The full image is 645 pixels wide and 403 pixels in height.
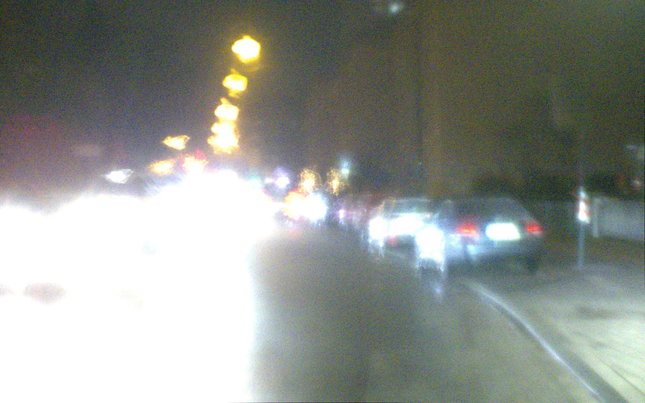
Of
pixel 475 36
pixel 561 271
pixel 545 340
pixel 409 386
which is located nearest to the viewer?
pixel 409 386

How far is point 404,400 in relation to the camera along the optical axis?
846 centimetres

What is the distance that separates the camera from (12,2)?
47353 mm

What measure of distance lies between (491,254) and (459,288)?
0.86 metres

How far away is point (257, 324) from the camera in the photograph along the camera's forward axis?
45.8 feet

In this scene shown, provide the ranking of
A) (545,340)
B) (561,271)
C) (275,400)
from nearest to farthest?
(275,400) < (545,340) < (561,271)

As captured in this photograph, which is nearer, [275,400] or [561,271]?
[275,400]

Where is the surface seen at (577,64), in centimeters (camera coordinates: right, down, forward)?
(1524, -780, 6818)

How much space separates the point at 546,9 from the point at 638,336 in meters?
58.0

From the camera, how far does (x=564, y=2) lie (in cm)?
6815

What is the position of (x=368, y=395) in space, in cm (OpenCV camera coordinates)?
(37, 148, 868)

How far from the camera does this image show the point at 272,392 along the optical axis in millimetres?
8715

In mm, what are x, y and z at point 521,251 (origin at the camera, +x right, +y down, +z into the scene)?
(3726, 994, 21264)

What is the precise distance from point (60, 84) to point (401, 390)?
142ft

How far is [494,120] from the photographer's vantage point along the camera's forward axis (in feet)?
224

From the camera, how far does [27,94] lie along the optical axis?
163 feet

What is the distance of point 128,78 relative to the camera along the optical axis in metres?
51.0

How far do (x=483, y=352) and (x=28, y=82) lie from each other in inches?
1625

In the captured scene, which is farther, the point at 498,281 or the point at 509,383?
the point at 498,281

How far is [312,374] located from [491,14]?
60423mm

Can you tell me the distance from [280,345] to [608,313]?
5.75m

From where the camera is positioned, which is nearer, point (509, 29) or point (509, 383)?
point (509, 383)

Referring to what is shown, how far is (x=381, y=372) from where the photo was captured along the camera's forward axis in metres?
9.72
